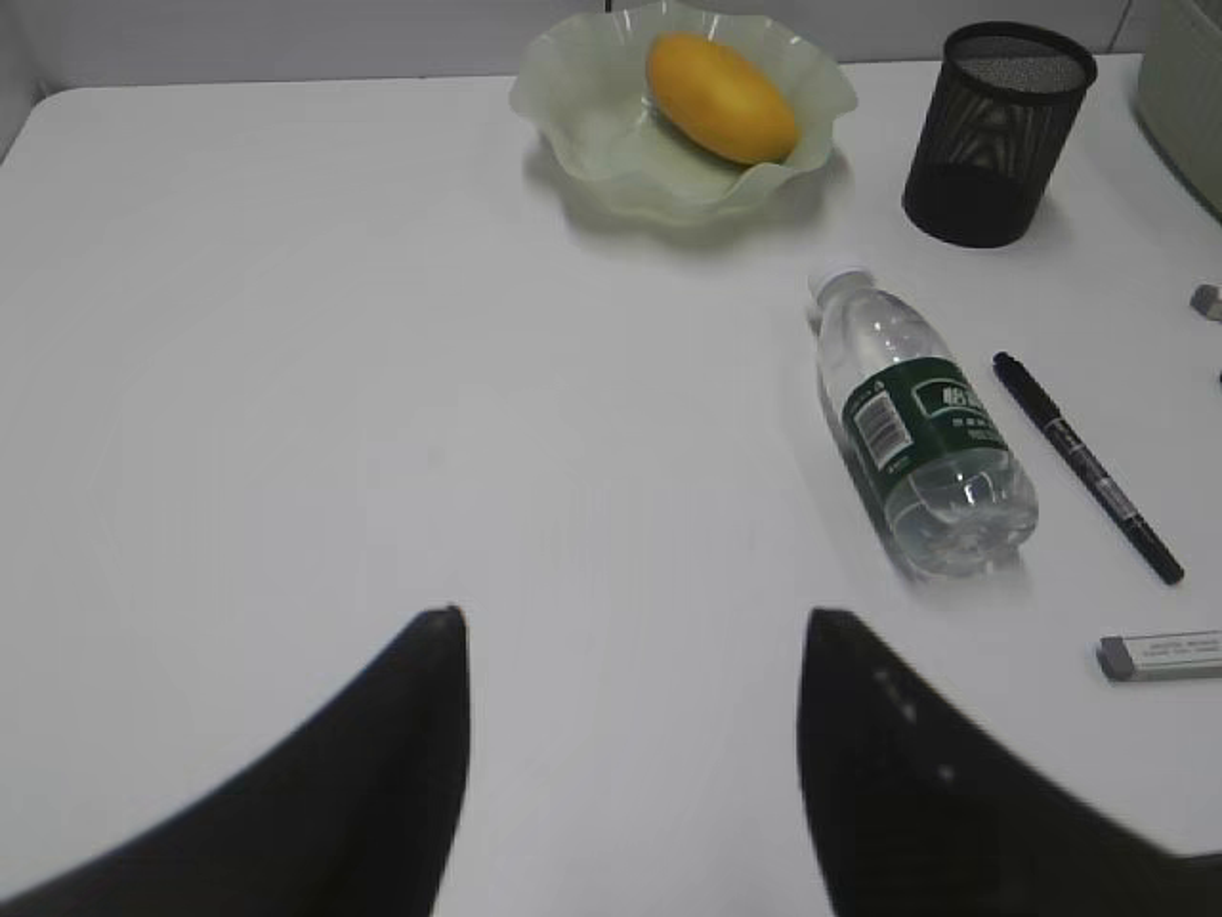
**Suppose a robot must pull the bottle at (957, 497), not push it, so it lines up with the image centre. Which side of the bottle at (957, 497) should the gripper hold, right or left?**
Left.

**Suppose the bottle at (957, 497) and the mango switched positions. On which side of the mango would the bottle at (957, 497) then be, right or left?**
Left.

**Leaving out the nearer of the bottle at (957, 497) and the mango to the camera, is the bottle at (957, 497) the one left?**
No.

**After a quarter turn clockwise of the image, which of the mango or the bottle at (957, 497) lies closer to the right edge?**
The mango.

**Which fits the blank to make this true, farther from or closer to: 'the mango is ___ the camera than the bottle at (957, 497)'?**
Farther from.

